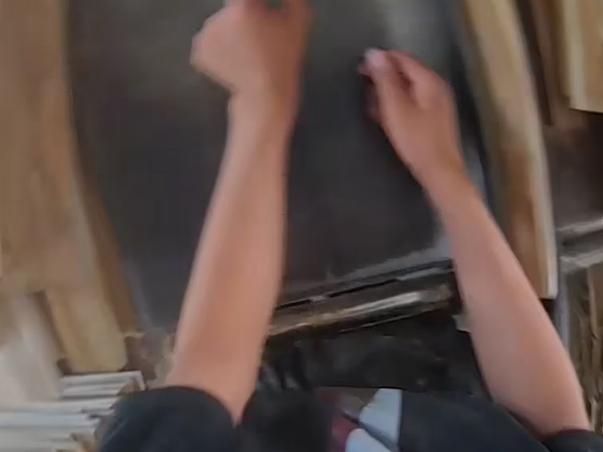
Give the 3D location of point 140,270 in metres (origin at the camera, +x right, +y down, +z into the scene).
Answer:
(-0.180, 0.050, 0.530)

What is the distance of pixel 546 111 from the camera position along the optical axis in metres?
0.466

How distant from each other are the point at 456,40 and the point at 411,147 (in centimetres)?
12.6

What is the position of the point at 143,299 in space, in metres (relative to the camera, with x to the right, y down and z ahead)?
(-0.181, 0.085, 0.542)

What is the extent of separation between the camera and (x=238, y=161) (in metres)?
0.428

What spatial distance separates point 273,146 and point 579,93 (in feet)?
1.013

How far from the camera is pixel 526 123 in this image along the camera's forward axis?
1.423 feet

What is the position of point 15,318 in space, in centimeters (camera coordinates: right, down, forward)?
(-33.7, 11.1, 50.6)

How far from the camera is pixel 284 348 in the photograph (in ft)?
1.817

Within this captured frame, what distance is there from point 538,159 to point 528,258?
9.9 cm

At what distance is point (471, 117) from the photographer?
45.1 cm

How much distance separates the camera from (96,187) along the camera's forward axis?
0.499 meters

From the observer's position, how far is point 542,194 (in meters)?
0.452

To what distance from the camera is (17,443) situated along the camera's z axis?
1.081 metres

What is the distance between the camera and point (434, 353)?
19.78 inches
